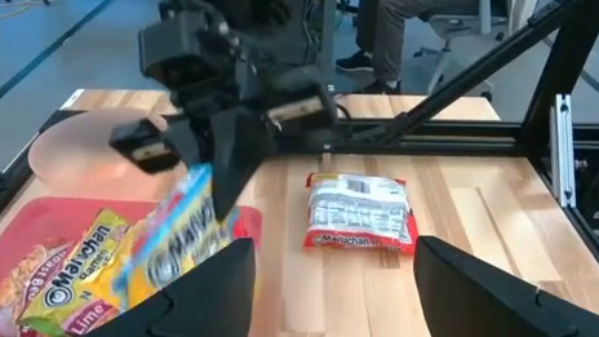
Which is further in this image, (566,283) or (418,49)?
(418,49)

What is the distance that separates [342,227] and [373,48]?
184.7cm

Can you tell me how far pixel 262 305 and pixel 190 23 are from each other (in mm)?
276

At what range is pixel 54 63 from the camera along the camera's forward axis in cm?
282.3

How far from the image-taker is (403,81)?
237.7 cm

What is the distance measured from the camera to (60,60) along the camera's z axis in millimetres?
2877

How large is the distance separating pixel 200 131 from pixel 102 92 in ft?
1.794

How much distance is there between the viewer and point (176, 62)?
29.2 cm

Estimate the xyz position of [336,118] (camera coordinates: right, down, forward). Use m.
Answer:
(0.029, -0.039, 0.326)

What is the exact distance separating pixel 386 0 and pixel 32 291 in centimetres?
192.3

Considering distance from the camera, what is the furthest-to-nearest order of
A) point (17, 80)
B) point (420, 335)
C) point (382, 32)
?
point (17, 80) → point (382, 32) → point (420, 335)

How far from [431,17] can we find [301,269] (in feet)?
6.468

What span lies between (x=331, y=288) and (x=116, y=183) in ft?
0.903

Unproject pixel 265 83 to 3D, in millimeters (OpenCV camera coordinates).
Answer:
(-24, -61, 303)

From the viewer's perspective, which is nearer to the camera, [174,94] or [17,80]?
[174,94]

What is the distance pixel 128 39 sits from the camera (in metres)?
3.158

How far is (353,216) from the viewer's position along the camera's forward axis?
0.484m

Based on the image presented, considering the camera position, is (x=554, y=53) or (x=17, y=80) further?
(x=17, y=80)

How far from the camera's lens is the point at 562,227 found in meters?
0.513

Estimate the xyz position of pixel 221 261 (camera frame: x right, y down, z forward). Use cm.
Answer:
(-1.7, 2.0, 8.9)

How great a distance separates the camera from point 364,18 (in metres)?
2.139

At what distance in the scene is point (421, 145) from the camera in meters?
0.626

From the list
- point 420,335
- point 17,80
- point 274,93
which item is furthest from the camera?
point 17,80
